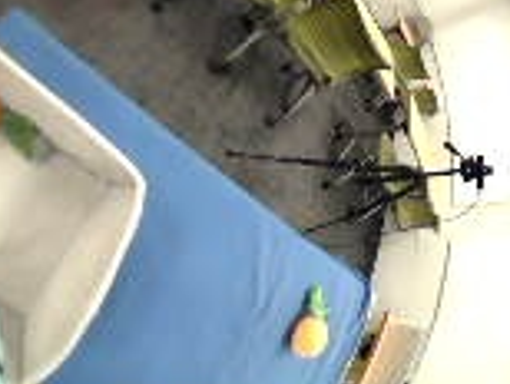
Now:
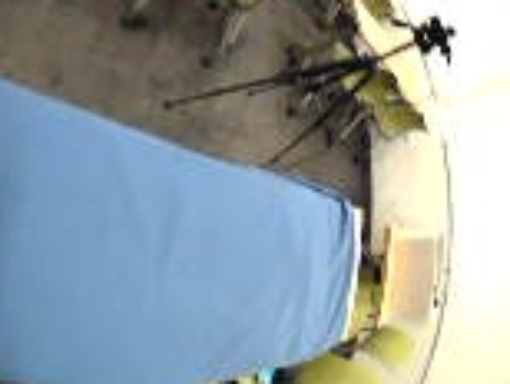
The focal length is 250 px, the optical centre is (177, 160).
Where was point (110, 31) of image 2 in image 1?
[197, 69]
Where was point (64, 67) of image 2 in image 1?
[150, 92]
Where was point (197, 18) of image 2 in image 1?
[270, 77]
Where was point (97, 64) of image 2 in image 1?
[178, 99]
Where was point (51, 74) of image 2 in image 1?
[138, 95]
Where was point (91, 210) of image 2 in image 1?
[222, 290]
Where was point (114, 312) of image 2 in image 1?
[211, 368]
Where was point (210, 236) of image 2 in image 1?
[285, 316]
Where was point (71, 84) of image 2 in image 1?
[150, 112]
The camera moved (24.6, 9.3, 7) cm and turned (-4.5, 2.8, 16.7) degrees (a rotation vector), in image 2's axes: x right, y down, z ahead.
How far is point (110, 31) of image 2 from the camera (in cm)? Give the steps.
In image 1: (197, 69)
Lens distortion: too large to triangulate
Depth ≈ 129.3 cm
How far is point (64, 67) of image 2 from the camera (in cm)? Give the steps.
In image 1: (150, 92)
Lens distortion: too large to triangulate
Depth ≈ 113.4 cm
